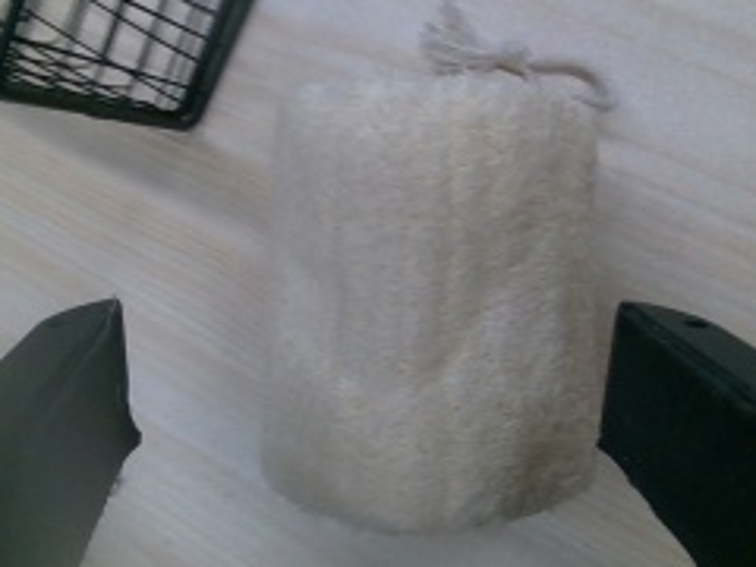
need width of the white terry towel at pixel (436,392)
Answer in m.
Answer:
0.054m
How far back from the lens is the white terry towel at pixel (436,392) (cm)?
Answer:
11.6cm
